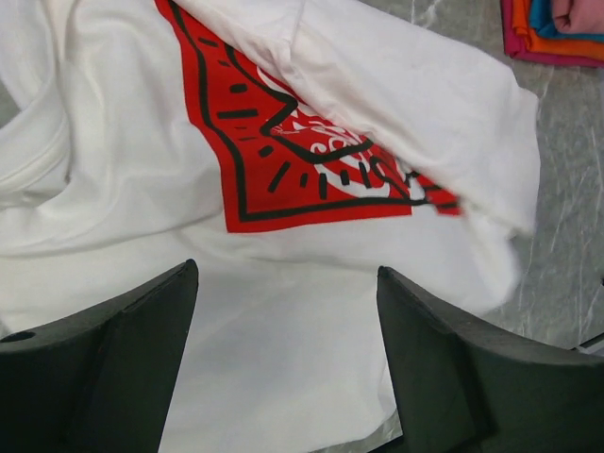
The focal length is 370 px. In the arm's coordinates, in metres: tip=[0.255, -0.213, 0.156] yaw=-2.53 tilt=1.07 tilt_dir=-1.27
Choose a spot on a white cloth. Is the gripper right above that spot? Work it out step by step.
White cloth: pixel (120, 186)
Spot straight below the gripper: (198, 268)
Gap right in the picture ≈ -0.056 m
Gap up in the picture ≈ 0.055 m
Picture right, in the arm's axes = (cos(yaw), sin(yaw)) = (cos(-2.53), sin(-2.53)) = (-0.819, -0.574)
Picture up, in the arm's axes = (-sin(yaw), cos(yaw)) = (0.574, -0.819)
Move = gap right × picture right + gap up × picture up = -0.056 × (-0.819, -0.574) + 0.055 × (0.574, -0.819) = (0.077, -0.013) m
Target = tip + move = (0.255, -0.213) + (0.077, -0.013) = (0.332, -0.226) m
Length of the move = √(0.077² + (-0.013)²) = 0.078 m
Lined up (within 0.02 m)? 0.078 ≥ 0.02, so no
